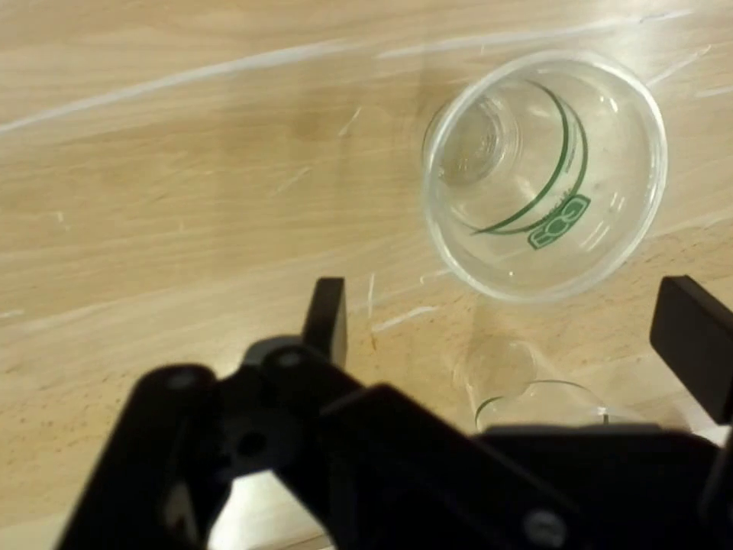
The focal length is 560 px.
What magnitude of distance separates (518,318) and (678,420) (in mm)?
160

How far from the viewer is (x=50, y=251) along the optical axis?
0.955 feet

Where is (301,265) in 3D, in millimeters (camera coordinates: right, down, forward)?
(-35, -5, 307)

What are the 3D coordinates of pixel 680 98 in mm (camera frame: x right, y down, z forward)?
(172, -97, 295)

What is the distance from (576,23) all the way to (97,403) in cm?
32.6

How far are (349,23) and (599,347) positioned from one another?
0.796ft

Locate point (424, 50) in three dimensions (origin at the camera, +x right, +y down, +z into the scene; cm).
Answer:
(2.9, -11.1, 27.5)

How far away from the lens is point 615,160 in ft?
0.995

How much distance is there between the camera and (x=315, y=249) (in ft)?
1.000

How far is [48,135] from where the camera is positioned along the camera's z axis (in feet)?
0.896

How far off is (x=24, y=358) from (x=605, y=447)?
0.312 metres

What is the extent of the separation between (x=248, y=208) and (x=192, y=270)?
4.4 cm

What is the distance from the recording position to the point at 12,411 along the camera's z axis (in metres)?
0.318

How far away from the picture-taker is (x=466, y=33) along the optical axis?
27.4 centimetres

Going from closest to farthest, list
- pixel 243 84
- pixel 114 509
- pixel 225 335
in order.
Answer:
pixel 114 509 → pixel 243 84 → pixel 225 335

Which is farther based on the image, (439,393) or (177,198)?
(439,393)

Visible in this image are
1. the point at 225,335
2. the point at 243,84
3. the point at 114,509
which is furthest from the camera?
the point at 225,335

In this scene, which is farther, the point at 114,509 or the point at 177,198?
the point at 177,198

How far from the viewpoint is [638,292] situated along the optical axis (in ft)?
1.104

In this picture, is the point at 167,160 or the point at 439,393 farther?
the point at 439,393

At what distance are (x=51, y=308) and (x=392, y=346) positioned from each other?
0.181 m

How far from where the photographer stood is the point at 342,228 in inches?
11.89

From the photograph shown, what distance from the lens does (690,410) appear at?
38.3 cm
